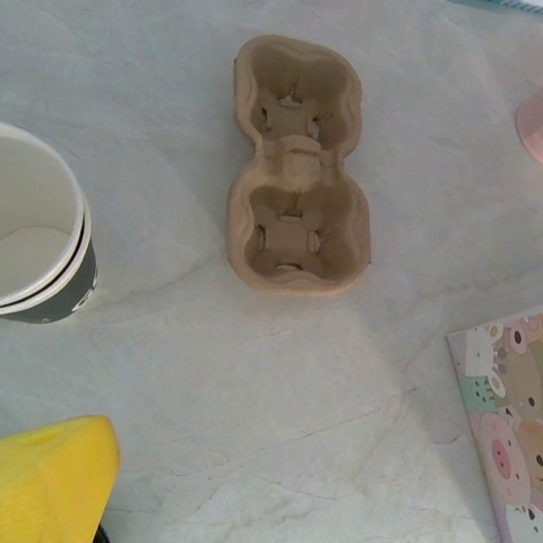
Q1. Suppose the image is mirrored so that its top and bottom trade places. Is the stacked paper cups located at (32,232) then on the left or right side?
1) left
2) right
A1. 1) left

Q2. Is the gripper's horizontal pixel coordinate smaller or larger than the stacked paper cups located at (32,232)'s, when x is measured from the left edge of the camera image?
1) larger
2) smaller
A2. 1) larger

